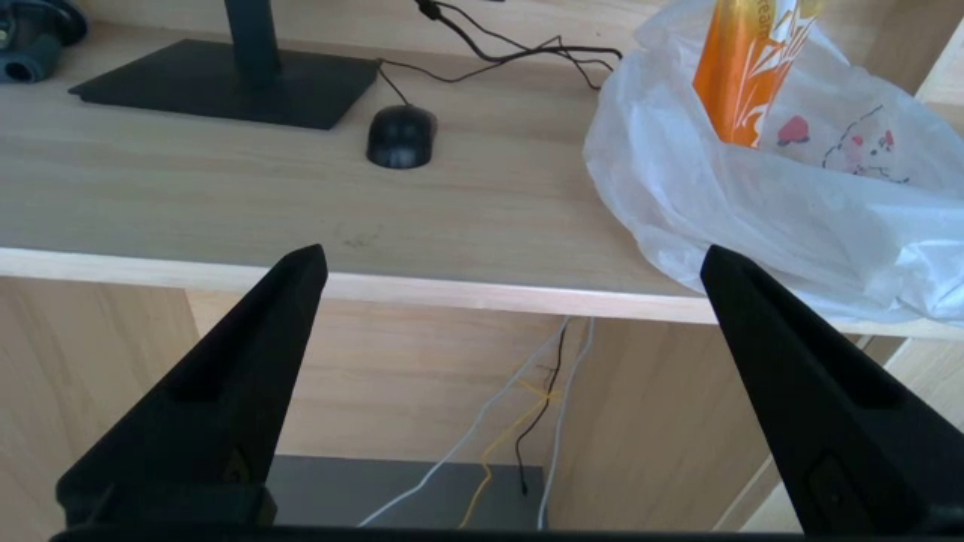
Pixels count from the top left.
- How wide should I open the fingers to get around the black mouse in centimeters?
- 5.0 cm
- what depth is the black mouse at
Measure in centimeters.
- 36.9 cm
